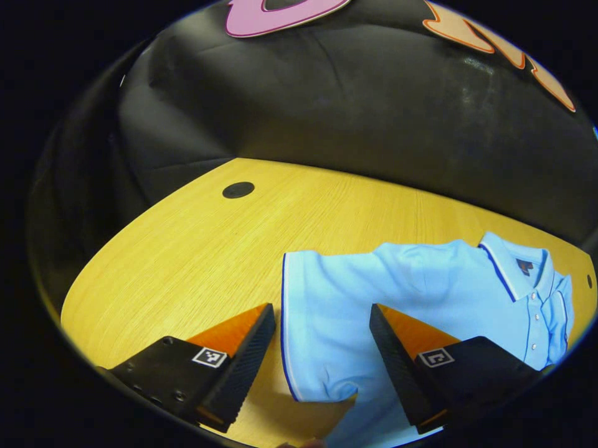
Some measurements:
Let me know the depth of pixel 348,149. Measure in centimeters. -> Approx. 29 centimeters.
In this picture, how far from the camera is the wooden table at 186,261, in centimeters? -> Approx. 19 centimeters.
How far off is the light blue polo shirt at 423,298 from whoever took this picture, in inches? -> Approx. 5 inches.
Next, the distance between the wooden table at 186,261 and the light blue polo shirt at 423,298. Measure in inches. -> Approx. 9 inches.
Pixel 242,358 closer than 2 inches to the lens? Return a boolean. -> False
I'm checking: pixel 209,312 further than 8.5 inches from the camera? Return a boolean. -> False
